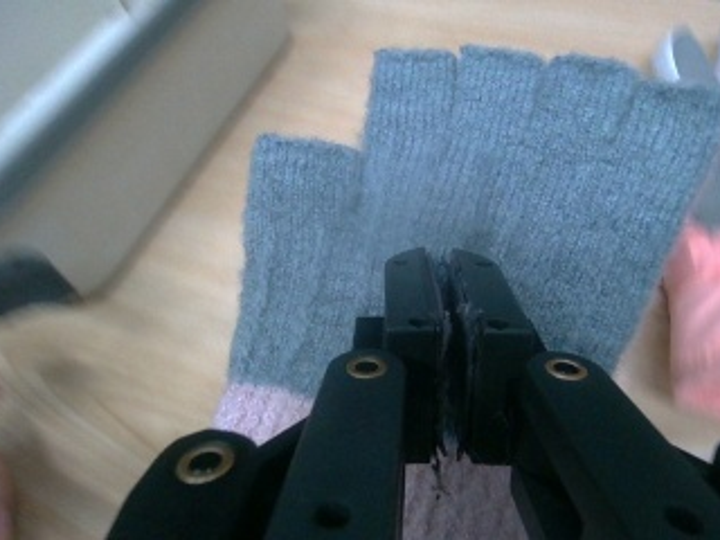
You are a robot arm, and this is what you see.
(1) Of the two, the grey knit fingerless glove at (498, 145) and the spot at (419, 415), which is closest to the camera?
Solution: the spot at (419, 415)
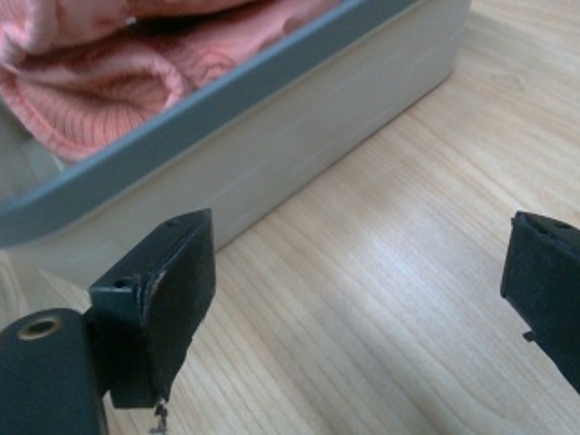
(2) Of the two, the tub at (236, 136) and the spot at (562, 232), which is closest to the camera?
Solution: the spot at (562, 232)
